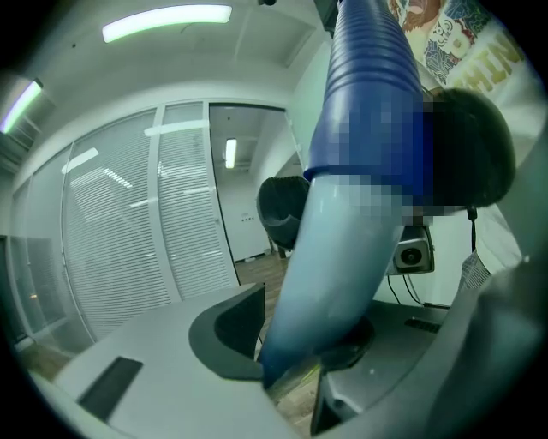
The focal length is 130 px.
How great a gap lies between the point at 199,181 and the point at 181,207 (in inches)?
9.51

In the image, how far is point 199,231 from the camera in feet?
2.789

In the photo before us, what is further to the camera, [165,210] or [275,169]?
[275,169]

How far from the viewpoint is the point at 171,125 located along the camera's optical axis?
0.808 m

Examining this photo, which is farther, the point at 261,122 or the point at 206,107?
the point at 261,122

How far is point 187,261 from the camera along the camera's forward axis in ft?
2.592

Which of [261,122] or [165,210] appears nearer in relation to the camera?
[165,210]

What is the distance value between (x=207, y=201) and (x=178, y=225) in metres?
0.278

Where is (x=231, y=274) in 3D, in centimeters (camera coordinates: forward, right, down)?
(90.1, -35.0, 42.1)

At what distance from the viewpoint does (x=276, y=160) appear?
8.731ft

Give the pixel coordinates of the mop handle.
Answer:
(335, 274)

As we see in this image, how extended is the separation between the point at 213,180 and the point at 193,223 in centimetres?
36.3

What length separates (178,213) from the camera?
0.804 m

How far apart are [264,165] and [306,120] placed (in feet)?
8.165

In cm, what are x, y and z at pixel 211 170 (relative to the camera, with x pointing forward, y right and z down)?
(92.6, -53.3, -39.2)

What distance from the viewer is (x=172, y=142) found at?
2.661ft

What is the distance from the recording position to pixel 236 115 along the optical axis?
224.1cm

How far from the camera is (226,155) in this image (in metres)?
3.036
